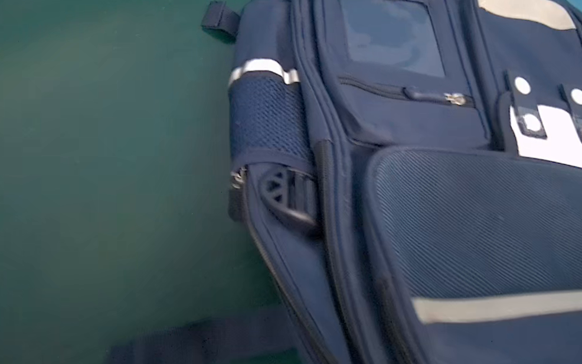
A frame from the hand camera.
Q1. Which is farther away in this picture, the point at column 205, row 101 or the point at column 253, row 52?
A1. The point at column 205, row 101.

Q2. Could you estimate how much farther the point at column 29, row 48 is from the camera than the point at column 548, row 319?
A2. 16.2 centimeters.

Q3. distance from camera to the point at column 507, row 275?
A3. 17.7 centimeters.

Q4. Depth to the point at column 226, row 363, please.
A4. 23.9 centimeters.

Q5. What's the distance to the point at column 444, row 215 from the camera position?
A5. 18.9 centimeters.

